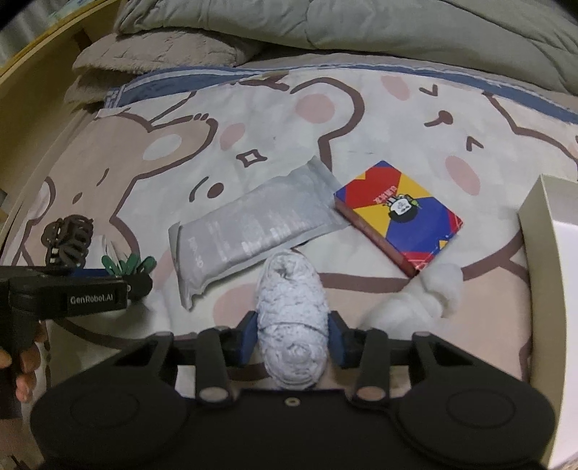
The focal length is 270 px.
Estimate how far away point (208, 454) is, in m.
0.037
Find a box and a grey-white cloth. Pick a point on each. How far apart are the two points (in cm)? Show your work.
Box: at (384, 203), depth ≈ 19.4 cm
Grey-white cloth: at (292, 300), depth ≈ 12.8 cm
Gap in the image plane ≈ 9.2 cm
Depth gap = 19.4 - 12.8 = 6.6 cm
Distance = √(gap in the image plane² + depth gap²) = √(9.2² + 6.6²) = 11.3 cm
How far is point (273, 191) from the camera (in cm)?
22.4
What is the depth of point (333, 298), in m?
0.183
